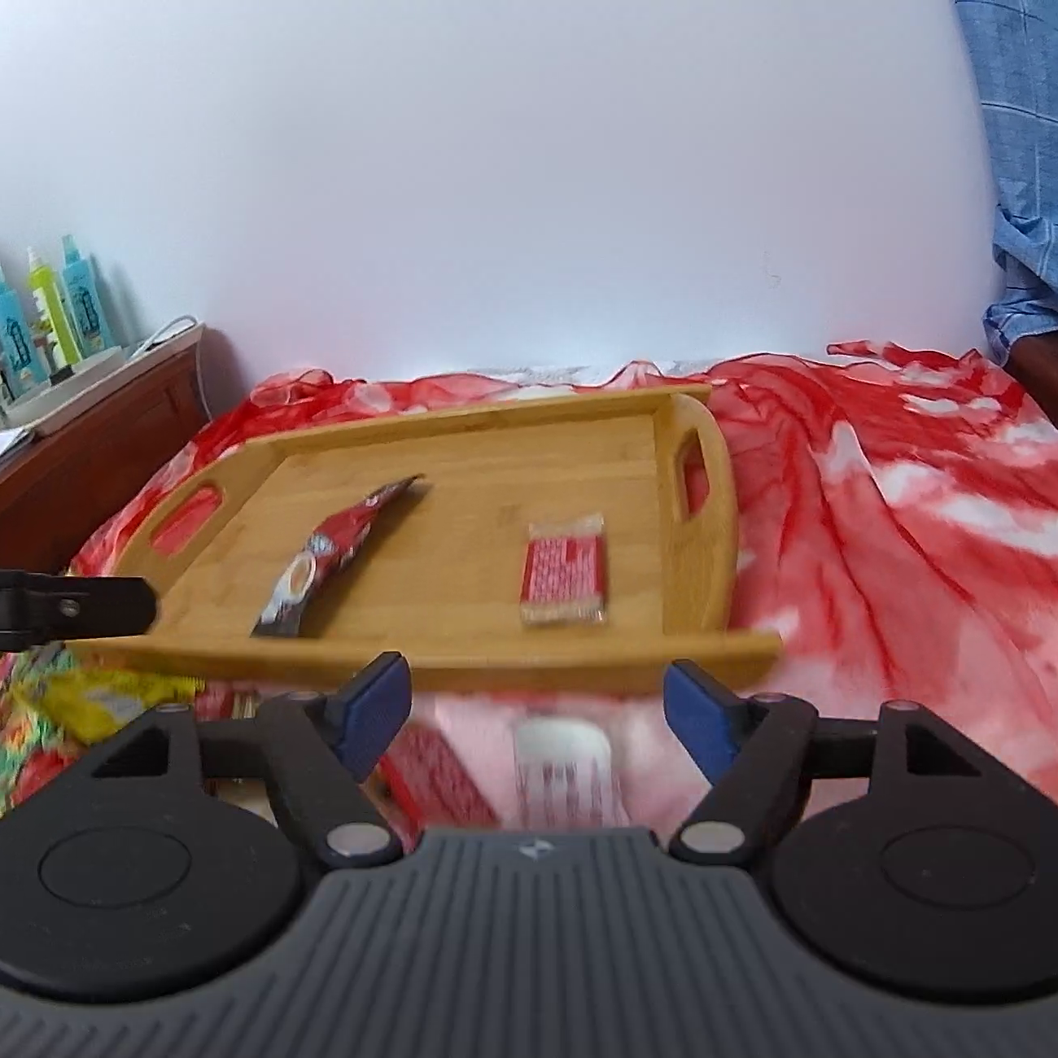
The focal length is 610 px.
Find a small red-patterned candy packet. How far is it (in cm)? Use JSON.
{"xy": [566, 556], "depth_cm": 28.9}
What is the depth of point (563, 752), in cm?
19.5
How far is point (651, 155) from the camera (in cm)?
52.9
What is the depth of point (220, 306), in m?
0.705
